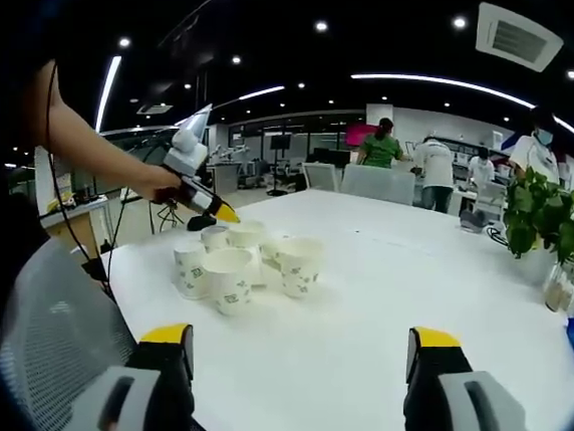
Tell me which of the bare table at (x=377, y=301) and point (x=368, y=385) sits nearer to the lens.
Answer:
point (x=368, y=385)
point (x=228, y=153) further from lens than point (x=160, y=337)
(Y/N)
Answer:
Y
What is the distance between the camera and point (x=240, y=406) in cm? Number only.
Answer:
14.2
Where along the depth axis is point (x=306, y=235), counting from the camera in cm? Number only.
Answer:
59.6
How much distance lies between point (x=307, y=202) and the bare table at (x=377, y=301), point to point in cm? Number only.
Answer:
74.3
